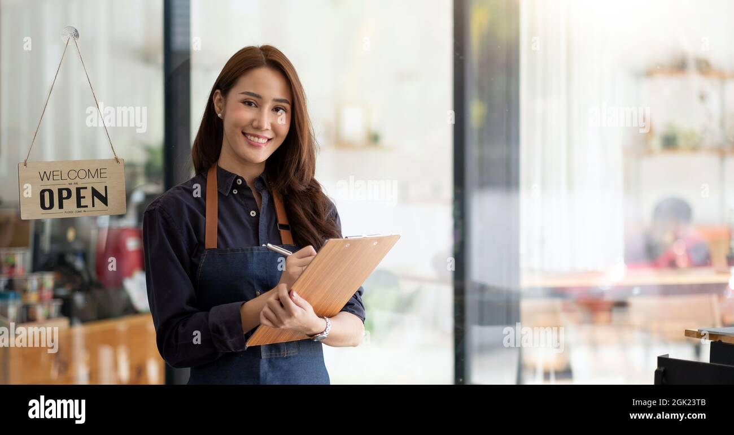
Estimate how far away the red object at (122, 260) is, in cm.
272.5
